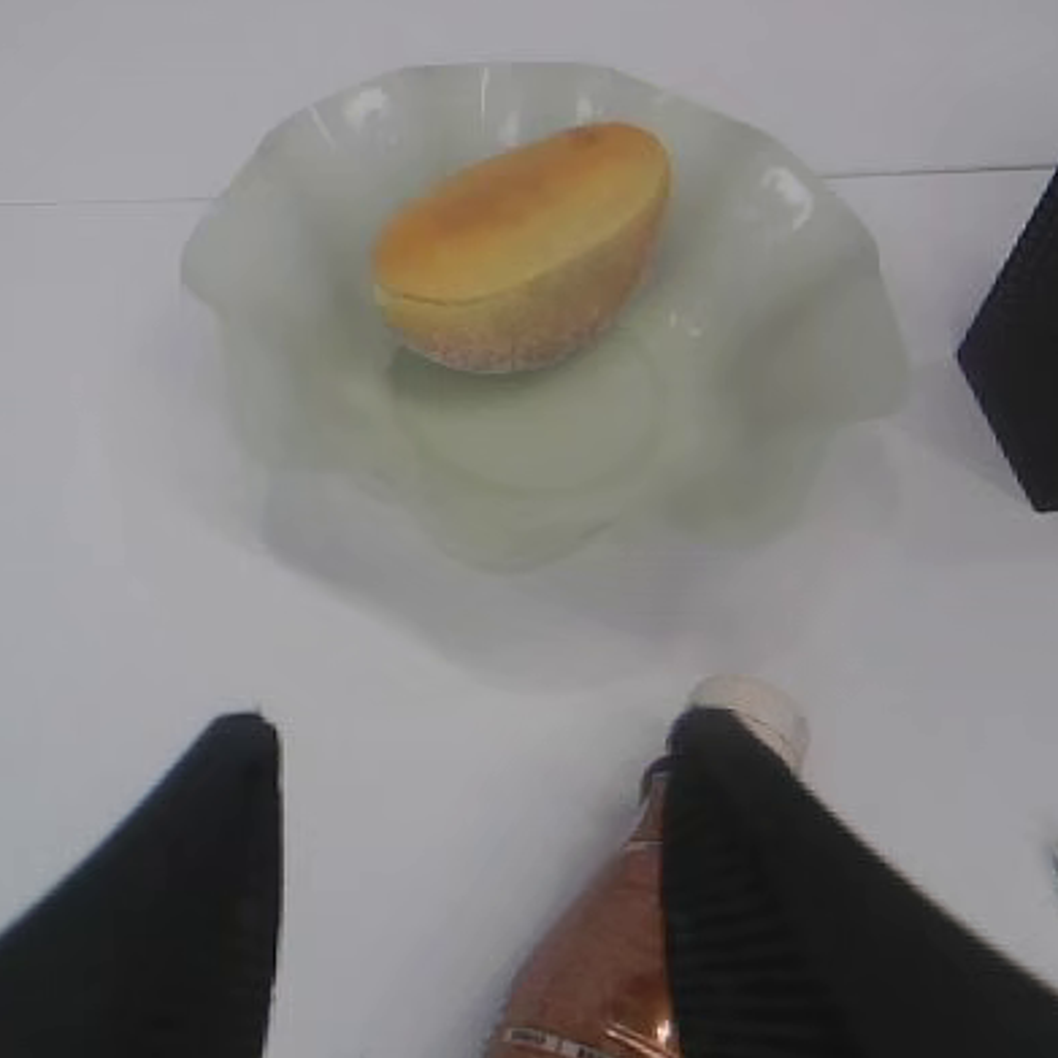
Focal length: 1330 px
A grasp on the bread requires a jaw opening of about 0.065 meters.
